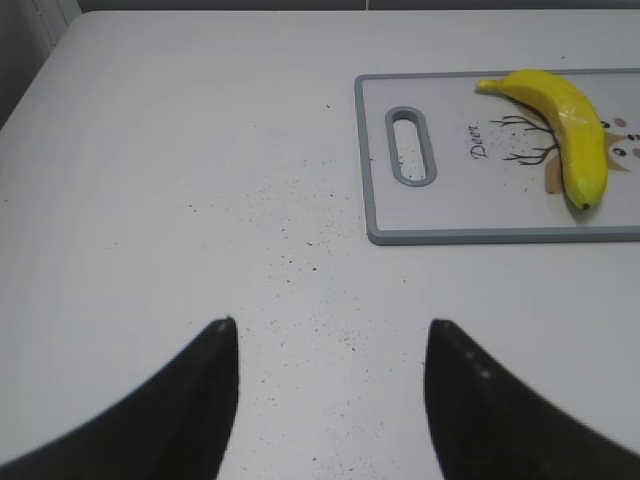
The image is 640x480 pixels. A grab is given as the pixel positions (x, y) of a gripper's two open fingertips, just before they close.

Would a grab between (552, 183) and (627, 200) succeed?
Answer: No

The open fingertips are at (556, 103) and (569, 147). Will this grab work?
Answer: No

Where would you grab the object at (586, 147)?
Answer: [[542, 159], [613, 174]]

